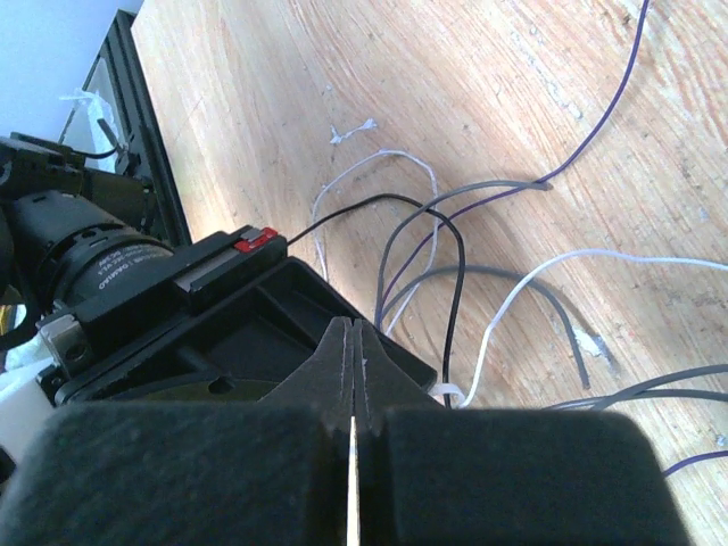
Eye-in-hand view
Query: The spot at 172,436 is how far from the camera? (Unit: millimetres) Digits only.
Result: 32
Query: Of the two, the spot at 586,238 and the spot at 125,267, which is closest to the camera?
Result: spot at 125,267
Query: Depth reading at the spot at 402,286? (Unit: millimetres) Digits only.
Result: 259
Query: Report the depth value at the spot at 278,166. (Unit: millimetres) Digits only.
Result: 340
Query: Straight-line distance, the spot at 172,436 to the spot at 490,348? (Unit: millimetres) Digits only.
Result: 206
